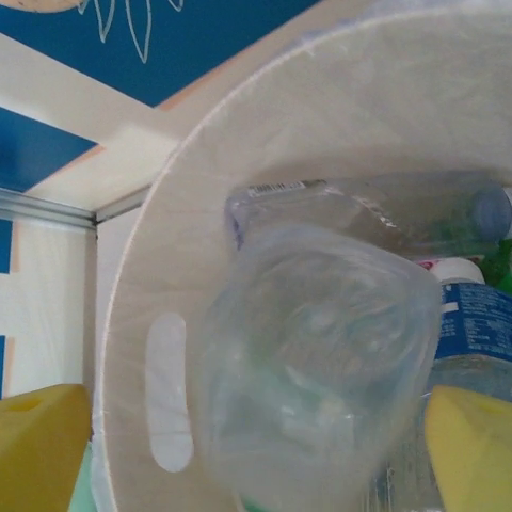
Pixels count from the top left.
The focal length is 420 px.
<question>If the robot shifts sideways to the camera's right, does it go toward or away from the blue label at (484, 322)?</question>
<answer>toward</answer>
<question>To find the blue label at (484, 322) in a copy of this photo flipped top-to-bottom, should you look on the left or right?</question>
<answer>right</answer>
